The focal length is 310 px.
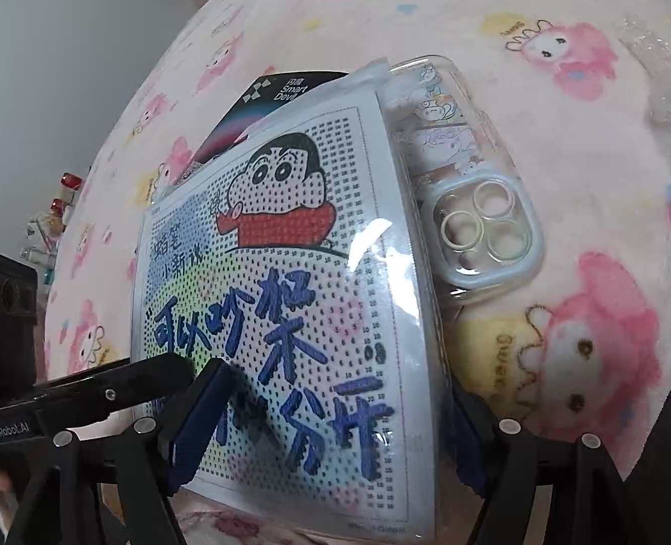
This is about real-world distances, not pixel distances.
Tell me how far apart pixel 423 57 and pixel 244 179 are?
0.462 ft

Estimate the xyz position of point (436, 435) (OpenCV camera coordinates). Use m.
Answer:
(0.029, 0.046, 0.077)

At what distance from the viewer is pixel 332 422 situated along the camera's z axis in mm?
90

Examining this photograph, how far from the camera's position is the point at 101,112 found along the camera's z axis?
3.943ft

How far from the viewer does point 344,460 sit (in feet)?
0.277

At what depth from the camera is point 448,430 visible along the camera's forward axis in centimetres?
8.2

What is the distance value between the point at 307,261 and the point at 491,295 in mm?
76

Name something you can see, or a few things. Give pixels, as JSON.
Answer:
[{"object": "clear phone case", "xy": [473, 197]}]

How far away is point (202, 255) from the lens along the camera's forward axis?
0.141m

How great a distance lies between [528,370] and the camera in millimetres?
101

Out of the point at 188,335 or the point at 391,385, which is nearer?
the point at 391,385

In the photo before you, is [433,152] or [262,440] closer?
[262,440]

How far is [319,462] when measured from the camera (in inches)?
3.45

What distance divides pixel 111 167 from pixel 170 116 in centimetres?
17.2

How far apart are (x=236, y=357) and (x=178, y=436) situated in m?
0.051

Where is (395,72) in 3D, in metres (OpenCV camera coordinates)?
(0.040, -0.129, 0.169)

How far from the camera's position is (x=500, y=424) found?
0.071 meters

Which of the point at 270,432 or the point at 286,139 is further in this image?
the point at 286,139
